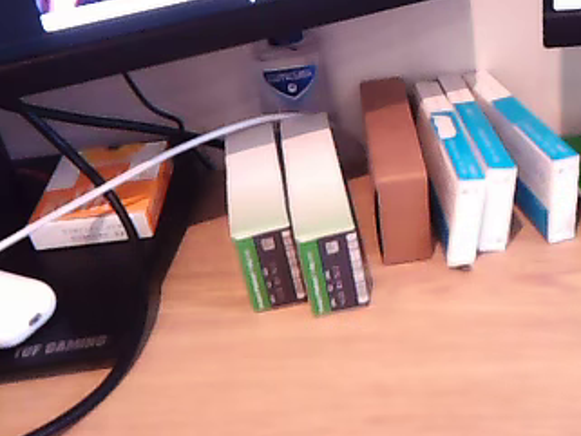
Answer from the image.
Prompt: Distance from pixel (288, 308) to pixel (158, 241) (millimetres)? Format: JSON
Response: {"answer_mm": 107}

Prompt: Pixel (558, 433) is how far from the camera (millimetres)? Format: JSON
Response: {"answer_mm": 331}

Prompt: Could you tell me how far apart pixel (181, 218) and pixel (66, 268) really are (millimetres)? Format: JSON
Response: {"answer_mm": 86}

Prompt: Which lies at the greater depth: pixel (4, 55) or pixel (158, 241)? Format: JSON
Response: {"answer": "pixel (158, 241)"}

